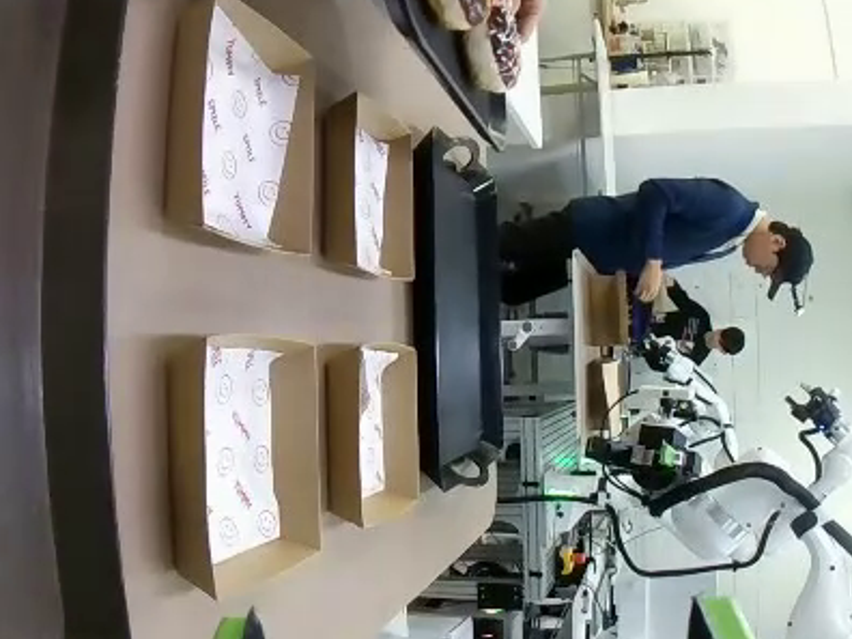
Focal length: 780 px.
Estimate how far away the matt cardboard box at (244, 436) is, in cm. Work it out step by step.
Physical size ≈ 16.1 cm
Opposite edges: (242, 335), (249, 587)
Size in pixels = sqrt((249 - 242)^2 + (587 - 335)^2) = 252 px
Distance from the camera = focal length * physical size / size in pixels = 780 * 16.1 / 252 = 49.8 cm
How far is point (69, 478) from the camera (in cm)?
31.3
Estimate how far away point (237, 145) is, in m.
0.48
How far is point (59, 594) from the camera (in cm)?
31.0
